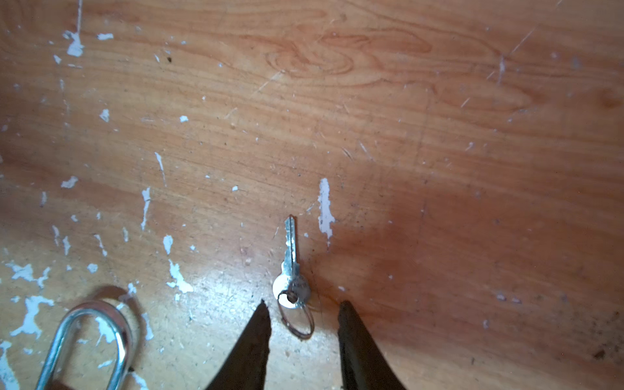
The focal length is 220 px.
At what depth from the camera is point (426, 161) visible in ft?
0.354

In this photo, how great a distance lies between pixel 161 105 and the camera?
12.5 cm

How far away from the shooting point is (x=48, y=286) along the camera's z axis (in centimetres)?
13.5

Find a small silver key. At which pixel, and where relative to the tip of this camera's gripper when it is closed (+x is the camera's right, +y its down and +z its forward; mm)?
(291, 266), offset (-6, -12, 21)

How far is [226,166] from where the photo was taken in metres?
0.121

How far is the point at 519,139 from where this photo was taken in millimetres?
103

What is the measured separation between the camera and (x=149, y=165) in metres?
0.126

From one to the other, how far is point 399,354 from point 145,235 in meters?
0.151

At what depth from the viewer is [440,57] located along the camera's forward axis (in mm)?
107

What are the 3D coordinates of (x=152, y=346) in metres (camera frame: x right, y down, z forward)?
(-0.088, 0.086, 0.126)

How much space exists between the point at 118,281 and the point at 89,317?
30 millimetres

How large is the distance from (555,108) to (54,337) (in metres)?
0.283

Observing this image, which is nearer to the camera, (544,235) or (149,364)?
(544,235)

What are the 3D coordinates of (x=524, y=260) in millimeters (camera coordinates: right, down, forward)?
(104, 32, 103)

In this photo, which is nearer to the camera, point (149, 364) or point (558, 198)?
point (558, 198)

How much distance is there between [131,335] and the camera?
0.399ft

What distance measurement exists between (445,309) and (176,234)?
14.6 centimetres
